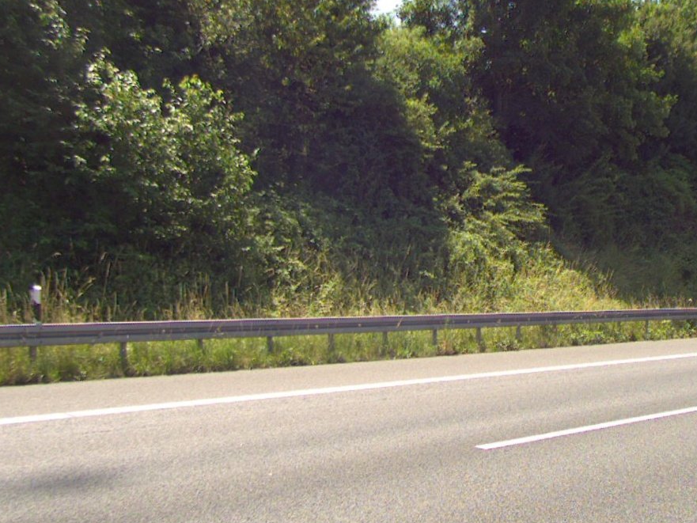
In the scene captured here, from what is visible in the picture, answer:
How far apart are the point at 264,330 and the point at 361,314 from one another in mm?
3331

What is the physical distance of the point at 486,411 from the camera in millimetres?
8898

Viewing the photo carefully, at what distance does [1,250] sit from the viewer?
53.6 feet

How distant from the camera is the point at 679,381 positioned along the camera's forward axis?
11.4m

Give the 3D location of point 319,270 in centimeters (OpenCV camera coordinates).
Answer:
(-68, 23, 1918)

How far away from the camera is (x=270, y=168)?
2333 cm

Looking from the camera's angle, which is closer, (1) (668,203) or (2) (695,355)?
(2) (695,355)

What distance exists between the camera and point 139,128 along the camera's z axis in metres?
16.9

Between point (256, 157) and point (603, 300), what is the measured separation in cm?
1084

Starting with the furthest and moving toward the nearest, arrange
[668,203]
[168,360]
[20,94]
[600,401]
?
1. [668,203]
2. [20,94]
3. [168,360]
4. [600,401]

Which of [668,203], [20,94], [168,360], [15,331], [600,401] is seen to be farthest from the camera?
[668,203]

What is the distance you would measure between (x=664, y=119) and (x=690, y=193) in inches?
129

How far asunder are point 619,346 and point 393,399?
9.53m

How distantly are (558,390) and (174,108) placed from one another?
11005mm

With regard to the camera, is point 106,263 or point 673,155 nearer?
point 106,263

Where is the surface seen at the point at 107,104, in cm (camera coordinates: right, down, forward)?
(-490, -309, 1663)

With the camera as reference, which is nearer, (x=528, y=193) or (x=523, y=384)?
(x=523, y=384)

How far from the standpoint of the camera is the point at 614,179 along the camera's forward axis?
31389 millimetres

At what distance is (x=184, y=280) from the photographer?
17.1 metres

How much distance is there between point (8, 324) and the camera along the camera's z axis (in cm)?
1188

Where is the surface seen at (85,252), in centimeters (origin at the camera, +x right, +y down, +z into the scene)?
(-524, -17, 1618)

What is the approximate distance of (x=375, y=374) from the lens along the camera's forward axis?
12.4 m

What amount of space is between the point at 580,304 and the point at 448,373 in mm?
10477
